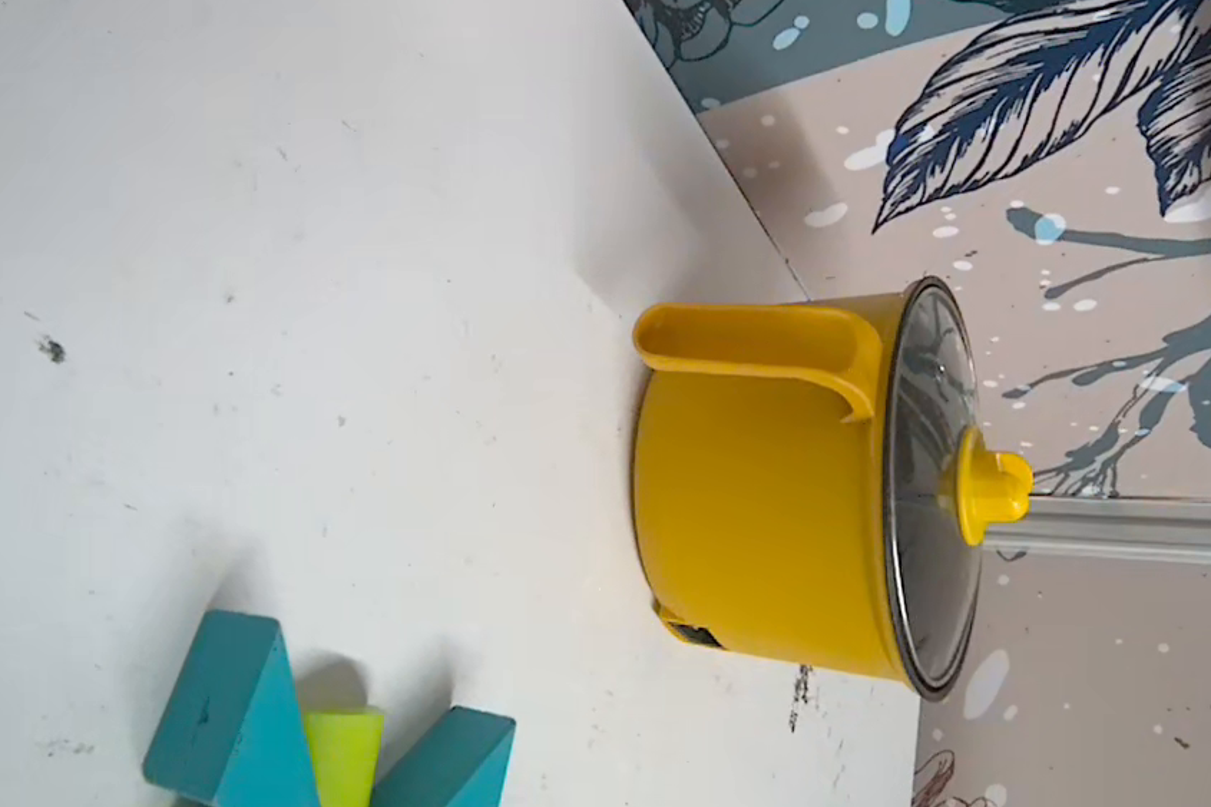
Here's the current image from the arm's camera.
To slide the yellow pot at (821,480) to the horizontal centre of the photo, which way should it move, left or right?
left
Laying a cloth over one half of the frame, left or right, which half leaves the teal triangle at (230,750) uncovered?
right
